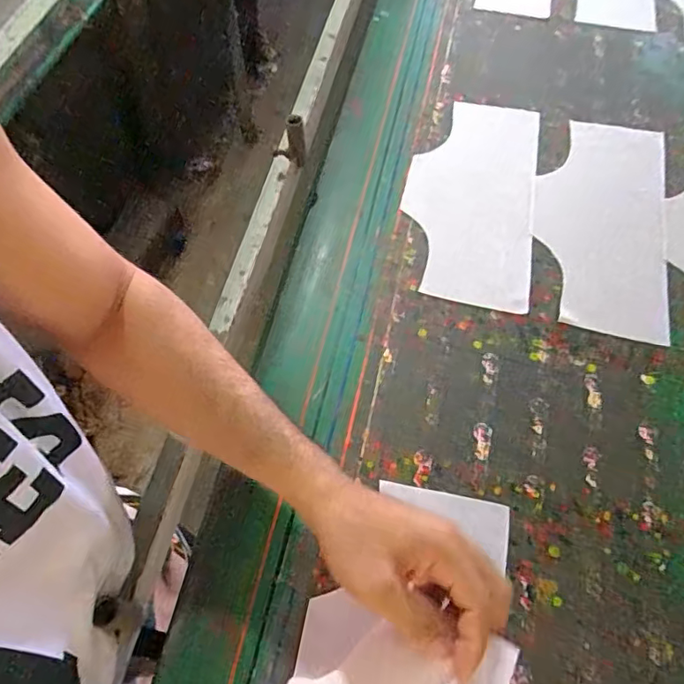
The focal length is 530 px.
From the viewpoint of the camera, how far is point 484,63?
0.750 m

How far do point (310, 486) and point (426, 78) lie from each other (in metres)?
0.601

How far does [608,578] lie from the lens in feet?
1.485

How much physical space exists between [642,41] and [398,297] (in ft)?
1.911

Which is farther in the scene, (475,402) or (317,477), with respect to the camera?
(475,402)

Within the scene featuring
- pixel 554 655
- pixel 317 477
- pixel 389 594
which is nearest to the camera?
pixel 389 594

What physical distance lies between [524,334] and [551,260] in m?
0.100

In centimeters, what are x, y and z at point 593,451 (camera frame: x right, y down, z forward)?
(23.4, 10.2, 50.1)

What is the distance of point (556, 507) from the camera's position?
1.567 ft

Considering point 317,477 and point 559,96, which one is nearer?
point 317,477

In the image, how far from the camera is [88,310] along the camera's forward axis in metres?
0.358

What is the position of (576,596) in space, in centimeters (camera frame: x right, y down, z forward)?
(19.4, 21.1, 44.5)

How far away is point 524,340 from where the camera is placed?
55.2 centimetres

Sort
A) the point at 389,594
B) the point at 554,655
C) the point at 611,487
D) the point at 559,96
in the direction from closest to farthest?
the point at 389,594 < the point at 554,655 < the point at 611,487 < the point at 559,96

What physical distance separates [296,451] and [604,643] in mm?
298

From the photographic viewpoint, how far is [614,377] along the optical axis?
0.537 meters

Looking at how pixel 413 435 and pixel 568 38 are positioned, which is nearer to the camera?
pixel 413 435

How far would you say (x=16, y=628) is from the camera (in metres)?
0.277

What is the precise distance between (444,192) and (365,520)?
0.432 meters

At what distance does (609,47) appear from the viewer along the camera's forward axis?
2.569ft

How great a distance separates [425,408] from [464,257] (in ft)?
0.628

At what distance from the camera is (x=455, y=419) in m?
0.511

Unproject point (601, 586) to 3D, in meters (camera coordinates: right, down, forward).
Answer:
(0.217, 0.205, 0.449)
